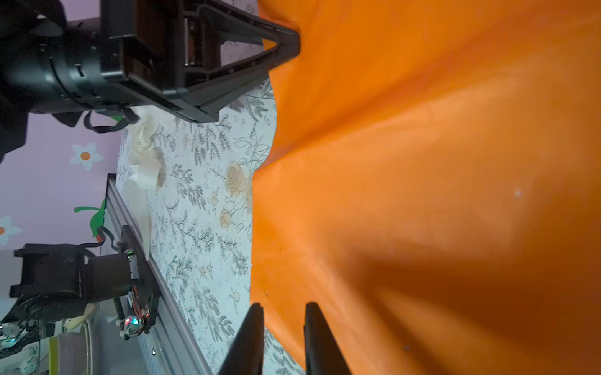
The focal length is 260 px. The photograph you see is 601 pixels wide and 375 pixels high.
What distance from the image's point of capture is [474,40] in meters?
0.084

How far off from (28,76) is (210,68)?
11.8 centimetres

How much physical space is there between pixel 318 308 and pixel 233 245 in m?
0.164

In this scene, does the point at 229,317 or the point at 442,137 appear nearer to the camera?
the point at 442,137

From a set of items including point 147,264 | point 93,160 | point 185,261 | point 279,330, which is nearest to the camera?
point 279,330

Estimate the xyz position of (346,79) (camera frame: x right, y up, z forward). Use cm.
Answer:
(2.3, 5.2, 13.2)

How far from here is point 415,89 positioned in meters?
0.096

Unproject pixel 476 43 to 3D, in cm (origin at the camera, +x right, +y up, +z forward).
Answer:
(5.6, 4.3, 8.4)

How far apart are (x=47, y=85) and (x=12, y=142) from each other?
4.8 centimetres

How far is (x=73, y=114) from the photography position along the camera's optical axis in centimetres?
20.1

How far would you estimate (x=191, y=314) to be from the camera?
292mm

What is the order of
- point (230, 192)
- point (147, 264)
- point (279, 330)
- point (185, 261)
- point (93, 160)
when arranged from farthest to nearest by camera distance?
point (93, 160) > point (147, 264) > point (185, 261) > point (230, 192) > point (279, 330)

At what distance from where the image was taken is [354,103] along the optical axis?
125 mm

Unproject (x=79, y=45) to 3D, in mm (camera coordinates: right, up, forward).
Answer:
(-137, 82, 146)

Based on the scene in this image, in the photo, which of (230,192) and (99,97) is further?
(230,192)

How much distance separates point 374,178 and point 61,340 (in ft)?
2.739

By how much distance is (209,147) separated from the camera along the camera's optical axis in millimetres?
266

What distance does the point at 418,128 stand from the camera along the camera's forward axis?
9.4cm

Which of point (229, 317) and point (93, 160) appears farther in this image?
point (93, 160)

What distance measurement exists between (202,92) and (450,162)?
137 millimetres

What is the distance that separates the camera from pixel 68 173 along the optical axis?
55.4 centimetres

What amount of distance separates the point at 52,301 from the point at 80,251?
0.225ft

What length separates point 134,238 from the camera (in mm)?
443
